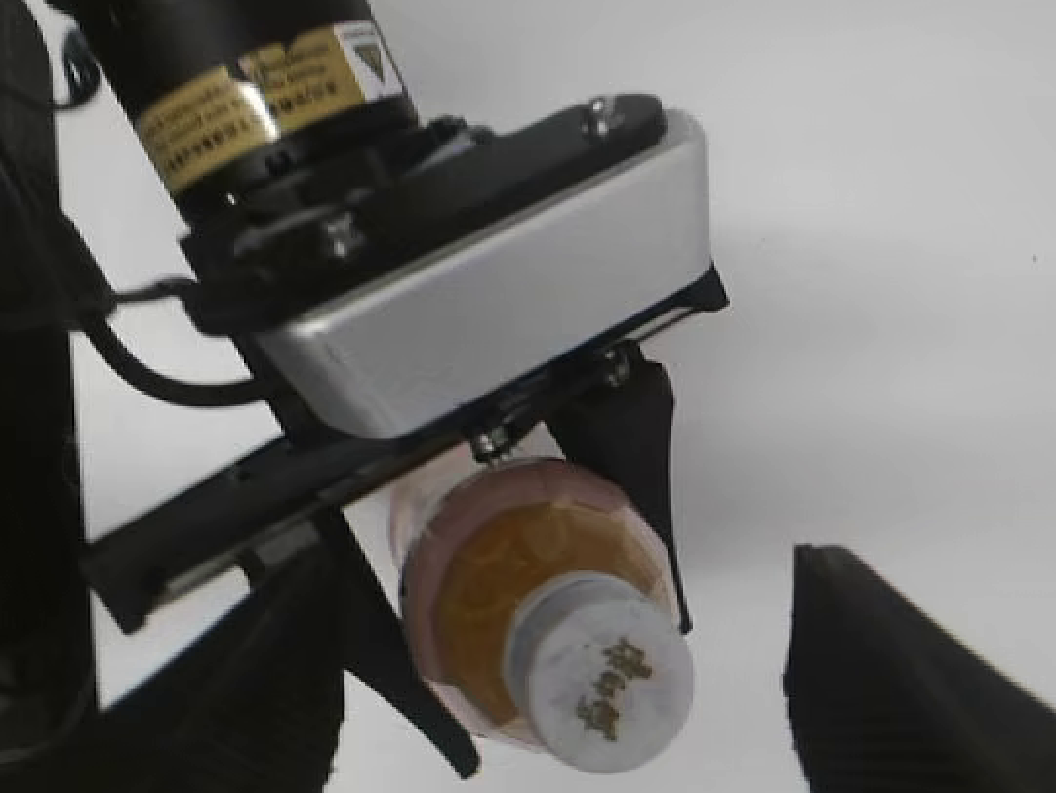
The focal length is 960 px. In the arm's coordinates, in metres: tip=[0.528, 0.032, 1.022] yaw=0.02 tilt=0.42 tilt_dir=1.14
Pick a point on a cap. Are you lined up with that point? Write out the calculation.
Cap: pixel (598, 696)
Where the gripper would land: (489, 520)
Error right in the image ~ 0.013 m
Error up in the image ~ -0.022 m
Image right, in the arm's axes = (cos(yaw), sin(yaw)) = (cos(0.02), sin(0.02)) = (1.000, 0.020)
Image up, in the arm's axes = (-sin(yaw), cos(yaw)) = (-0.020, 1.000)
Move = error right * image right + error up * image up = 0.013 * (1.000, 0.020) + (-0.022) * (-0.020, 1.000) = (0.013, -0.022) m
Target = tip + move = (0.528, 0.032) + (0.013, -0.022) = (0.541, 0.010) m
Distance to move = sqrt(0.013**2 + (-0.022)**2) = 0.026 m
Lined up (within 0.02 m)? 0.026 >= 0.02, so no
